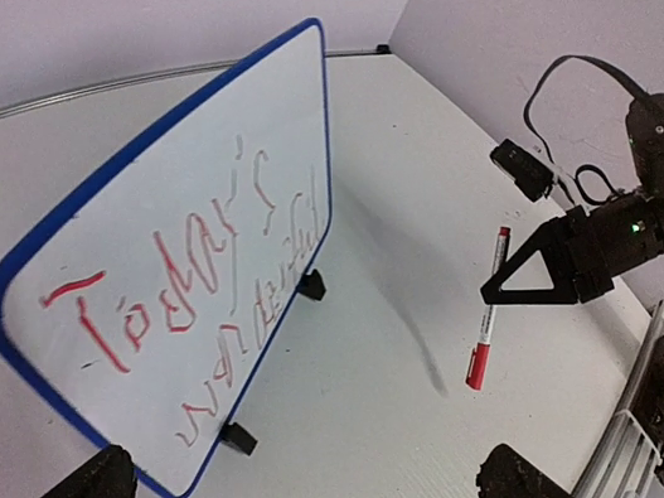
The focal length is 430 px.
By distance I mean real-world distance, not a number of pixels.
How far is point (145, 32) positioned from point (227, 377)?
1.583ft

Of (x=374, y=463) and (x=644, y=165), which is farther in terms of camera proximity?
(x=374, y=463)

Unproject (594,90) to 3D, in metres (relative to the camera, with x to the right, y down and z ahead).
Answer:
(0.433, -0.260, 0.585)

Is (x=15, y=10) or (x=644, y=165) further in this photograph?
(x=15, y=10)

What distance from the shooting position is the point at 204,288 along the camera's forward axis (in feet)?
0.734

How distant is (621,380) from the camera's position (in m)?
0.471

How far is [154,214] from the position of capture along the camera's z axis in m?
0.169

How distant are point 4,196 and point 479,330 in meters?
0.516

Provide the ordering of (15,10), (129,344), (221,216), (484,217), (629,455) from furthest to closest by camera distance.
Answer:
(484,217) > (629,455) > (15,10) > (221,216) > (129,344)

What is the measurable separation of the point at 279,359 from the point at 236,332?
0.085 metres

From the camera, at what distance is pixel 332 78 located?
662mm

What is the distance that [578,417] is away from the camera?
41.0 centimetres

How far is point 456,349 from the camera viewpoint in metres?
0.413

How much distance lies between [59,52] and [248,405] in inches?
19.06

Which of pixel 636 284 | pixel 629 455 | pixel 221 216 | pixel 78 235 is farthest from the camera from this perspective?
pixel 636 284

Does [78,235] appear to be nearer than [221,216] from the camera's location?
Yes

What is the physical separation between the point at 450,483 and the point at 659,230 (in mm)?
266

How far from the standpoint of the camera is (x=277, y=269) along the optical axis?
32.0 cm

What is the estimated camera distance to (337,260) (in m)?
0.432

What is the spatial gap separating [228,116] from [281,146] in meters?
0.075

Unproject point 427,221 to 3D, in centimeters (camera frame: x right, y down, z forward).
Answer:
(11.8, -3.4, 51.8)

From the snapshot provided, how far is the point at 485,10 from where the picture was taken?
0.666m

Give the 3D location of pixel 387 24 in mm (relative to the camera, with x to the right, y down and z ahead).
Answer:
(118, -462, 799)
